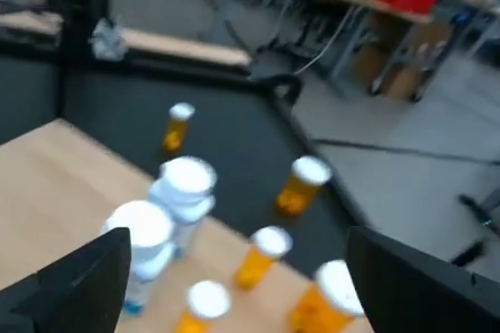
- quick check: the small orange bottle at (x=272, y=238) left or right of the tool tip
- right
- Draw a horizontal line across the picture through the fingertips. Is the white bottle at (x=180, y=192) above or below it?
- above
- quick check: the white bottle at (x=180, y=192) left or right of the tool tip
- left
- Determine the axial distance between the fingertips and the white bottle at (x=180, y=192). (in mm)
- 166 mm
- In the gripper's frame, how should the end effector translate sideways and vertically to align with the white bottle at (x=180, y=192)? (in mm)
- left 27 mm, down 55 mm
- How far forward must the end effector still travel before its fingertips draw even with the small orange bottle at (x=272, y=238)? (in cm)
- 16.8 cm
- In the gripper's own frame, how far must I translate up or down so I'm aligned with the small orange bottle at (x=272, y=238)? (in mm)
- down 97 mm
